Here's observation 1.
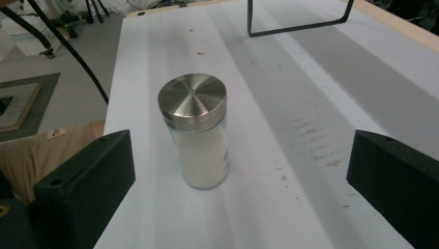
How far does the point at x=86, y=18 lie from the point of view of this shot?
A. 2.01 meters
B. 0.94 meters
A
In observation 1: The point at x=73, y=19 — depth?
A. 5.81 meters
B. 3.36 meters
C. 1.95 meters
C
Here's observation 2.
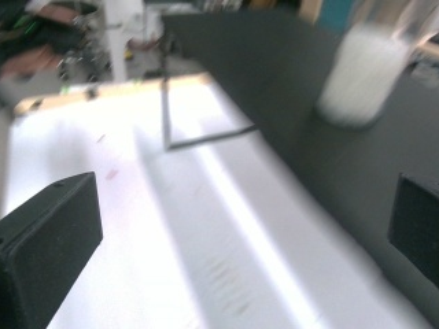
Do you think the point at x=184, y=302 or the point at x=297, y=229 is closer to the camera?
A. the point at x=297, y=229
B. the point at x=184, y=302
B
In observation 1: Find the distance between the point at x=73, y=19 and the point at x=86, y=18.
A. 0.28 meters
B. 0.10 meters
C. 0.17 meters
B
